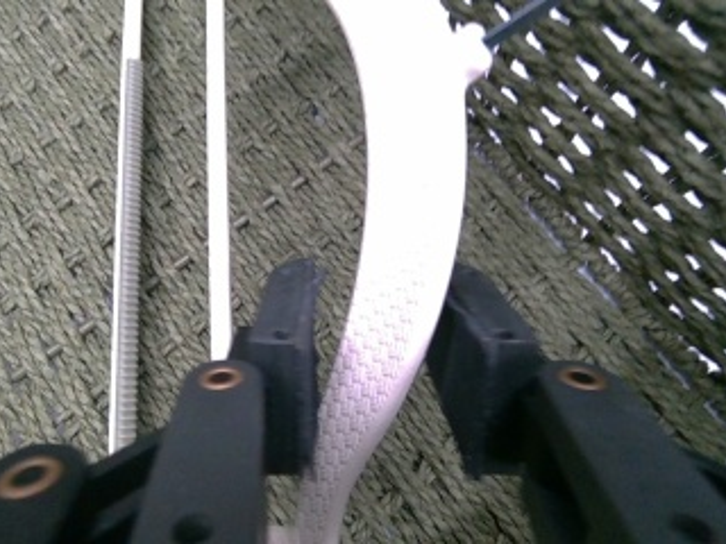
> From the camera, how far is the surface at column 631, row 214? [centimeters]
I'd estimate 14.5 cm.
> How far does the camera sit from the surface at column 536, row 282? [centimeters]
Its depth is about 17.0 cm.
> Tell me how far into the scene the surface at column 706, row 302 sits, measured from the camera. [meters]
0.143 m.
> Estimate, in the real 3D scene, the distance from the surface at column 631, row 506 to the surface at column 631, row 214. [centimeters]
About 11.4 cm, straight-line.
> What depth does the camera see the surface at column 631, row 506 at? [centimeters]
I'd say 5.0 cm.
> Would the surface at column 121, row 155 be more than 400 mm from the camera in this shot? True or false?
False
